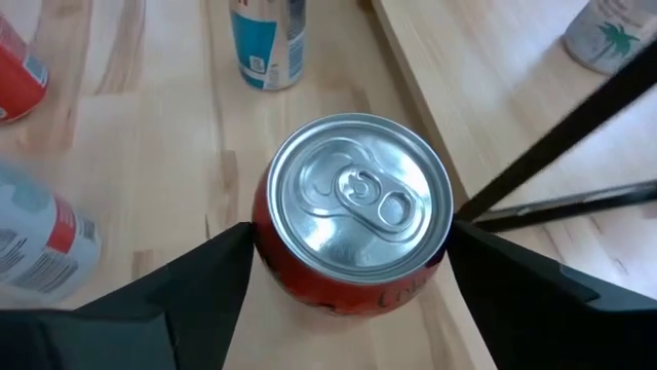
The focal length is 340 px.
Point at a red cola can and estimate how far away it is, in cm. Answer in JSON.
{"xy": [354, 210], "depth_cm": 9.4}
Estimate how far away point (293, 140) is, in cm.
10.2
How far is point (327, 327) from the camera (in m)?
0.19
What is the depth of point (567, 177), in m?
0.20
